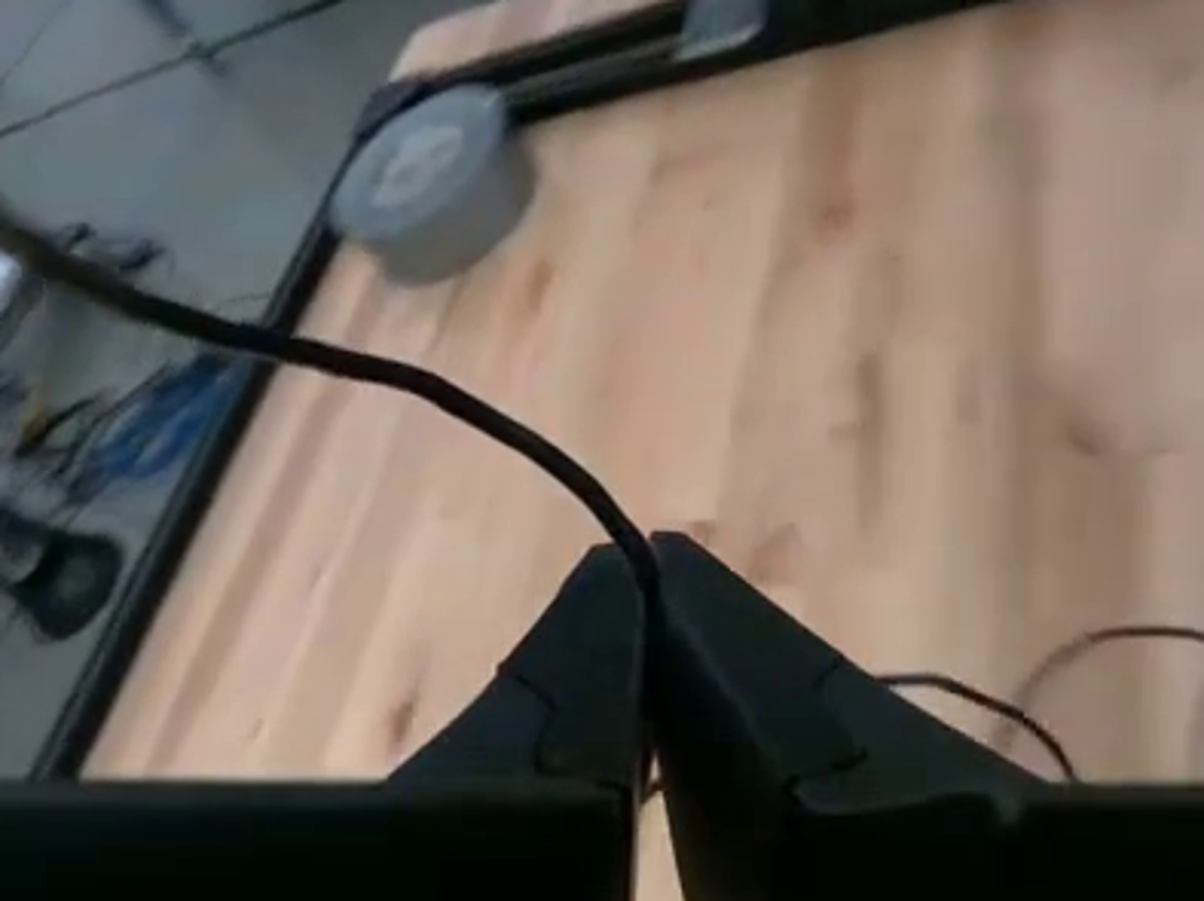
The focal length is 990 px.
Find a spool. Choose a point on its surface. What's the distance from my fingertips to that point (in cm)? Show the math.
Where the fingertips would meet: at (634, 595), depth ≈ 11.0 cm
Spool: at (435, 187), depth ≈ 63.4 cm
Forward = object depth − fingertip depth = 63.4 − 11.0 = 52.4 cm
Right of the fingertips ≈ -7.9 cm
Down from the fingertips ≈ -16.9 cm
Distance = √(forward² + right² + down²) = √(52.4² + (-7.9)² + (-16.9)²) = 55.6 cm
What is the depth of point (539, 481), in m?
0.512
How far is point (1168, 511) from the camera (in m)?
0.350
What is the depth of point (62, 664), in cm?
194.4
